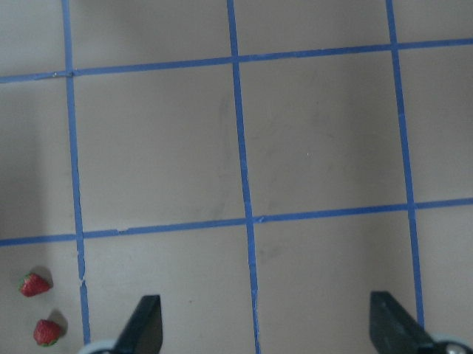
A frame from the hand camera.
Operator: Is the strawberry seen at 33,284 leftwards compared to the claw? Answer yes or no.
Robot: yes
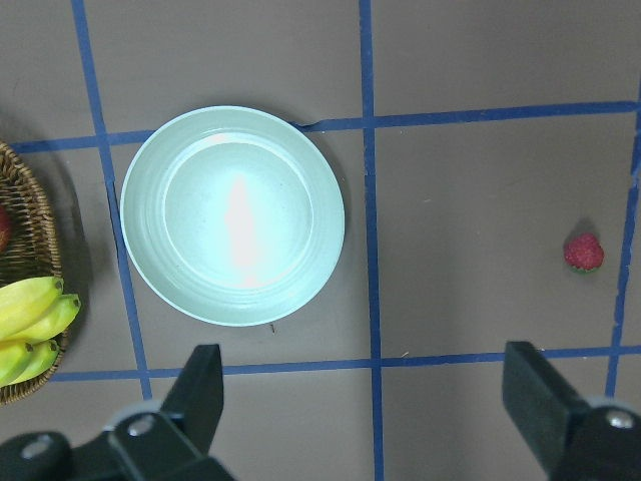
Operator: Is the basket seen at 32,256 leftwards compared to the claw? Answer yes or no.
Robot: yes
